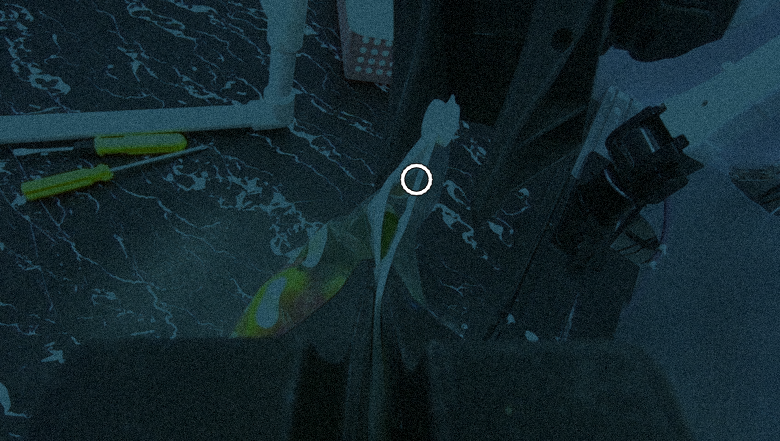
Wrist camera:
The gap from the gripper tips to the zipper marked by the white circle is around four centimetres.
